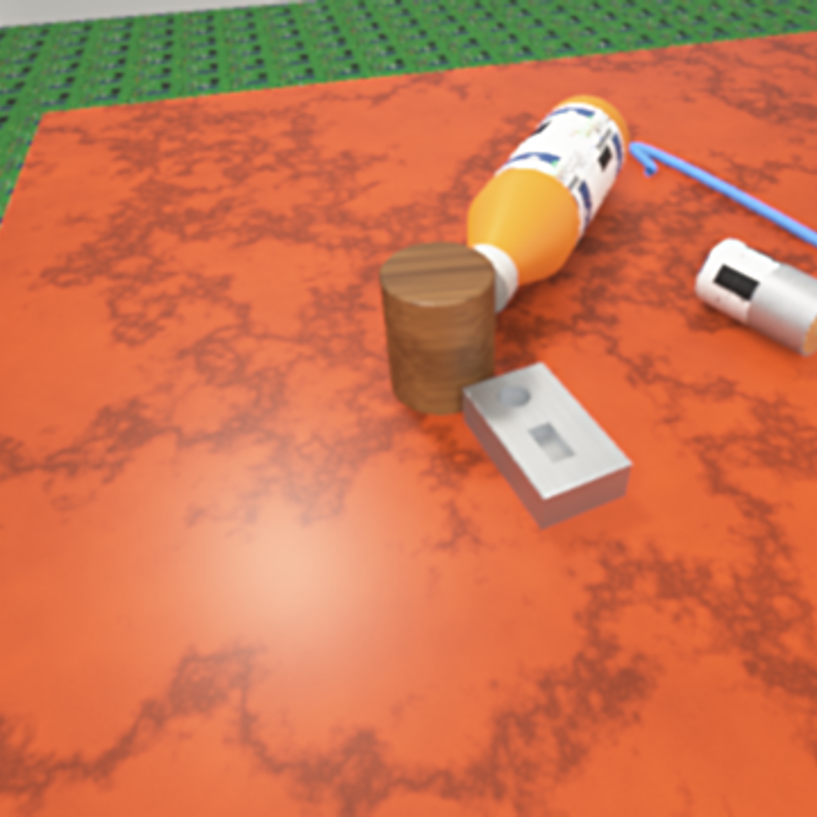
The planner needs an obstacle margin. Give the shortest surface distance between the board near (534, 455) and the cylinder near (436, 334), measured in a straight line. 0.004 metres
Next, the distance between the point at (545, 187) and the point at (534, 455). 0.153 metres
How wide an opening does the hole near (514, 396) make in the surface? 0.014 metres
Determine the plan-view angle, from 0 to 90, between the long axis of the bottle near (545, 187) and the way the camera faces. 30°
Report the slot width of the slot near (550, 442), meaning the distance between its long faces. 0.010 metres
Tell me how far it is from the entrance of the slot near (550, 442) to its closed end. 0.007 metres
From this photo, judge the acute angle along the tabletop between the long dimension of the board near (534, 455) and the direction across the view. 68°
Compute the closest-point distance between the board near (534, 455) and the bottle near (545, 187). 0.041 metres
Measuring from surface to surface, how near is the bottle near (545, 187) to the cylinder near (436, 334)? 0.014 metres
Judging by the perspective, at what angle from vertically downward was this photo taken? 48°
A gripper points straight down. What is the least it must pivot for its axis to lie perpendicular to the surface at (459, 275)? 0°
